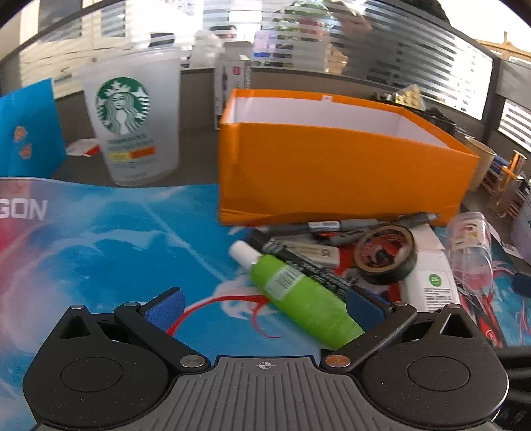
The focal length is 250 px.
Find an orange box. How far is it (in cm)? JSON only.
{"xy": [301, 156], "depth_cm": 19.4}
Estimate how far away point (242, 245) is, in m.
0.20
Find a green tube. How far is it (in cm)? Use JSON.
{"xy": [308, 304], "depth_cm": 15.6}
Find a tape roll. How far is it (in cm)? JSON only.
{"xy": [384, 253], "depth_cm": 20.7}
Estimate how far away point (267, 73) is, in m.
0.42
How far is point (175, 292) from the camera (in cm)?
11.8
